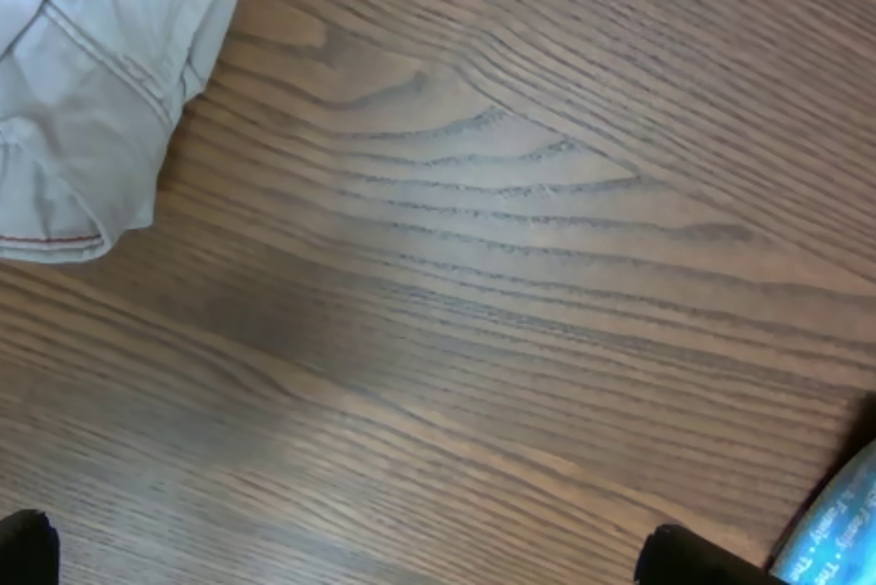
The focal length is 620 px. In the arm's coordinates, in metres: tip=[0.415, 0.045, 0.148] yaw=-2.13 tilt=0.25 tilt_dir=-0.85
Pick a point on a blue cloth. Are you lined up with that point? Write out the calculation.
Blue cloth: at (869, 551)
Spot straight below the gripper: (321, 331)
Offset right in the image ≈ 0.236 m
Offset up in the image ≈ -0.094 m
Image right, in the arm's axes = (cos(yaw), sin(yaw)) = (cos(-2.13), sin(-2.13)) = (-0.531, -0.848)
Image up, in the arm's axes = (-sin(yaw), cos(yaw)) = (0.848, -0.531)
Move = offset right · image right + offset up · image up = 0.236 · (-0.531, -0.848) + (-0.094) · (0.848, -0.531) = (-0.205, -0.150) m
New position = tip + move = (0.415, 0.045) + (-0.205, -0.150) = (0.210, -0.105) m
Length of the move = √((-0.205)² + (-0.150)²) = 0.254 m
Lined up (within 0.02 m)? 0.254 ≥ 0.02, so no
